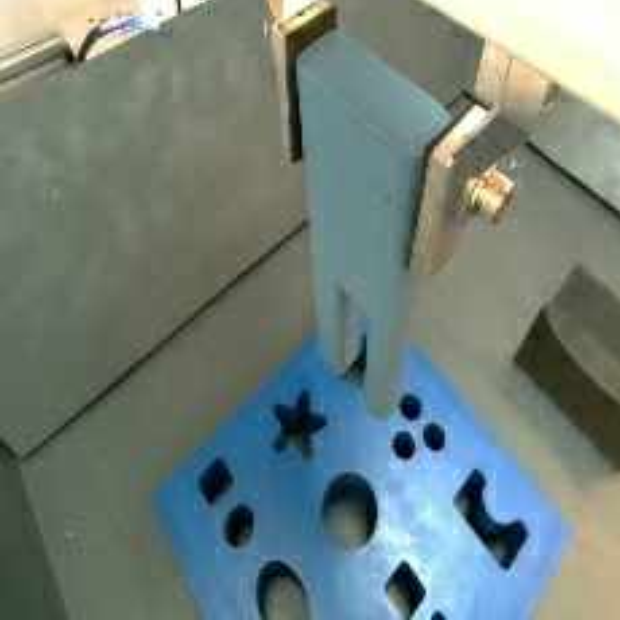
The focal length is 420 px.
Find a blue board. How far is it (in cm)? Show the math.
Location: (454, 527)
Edge pixels: (171, 479), (529, 479)
Size in the image = 529 - 171 = 358 px
Real size ≈ 28.5 cm
Depth = focal length * real size / size in the image = 420 * 28.5 / 358 = 33.4 cm
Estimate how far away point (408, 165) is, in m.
0.122
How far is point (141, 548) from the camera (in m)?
0.351
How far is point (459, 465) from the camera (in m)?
0.341
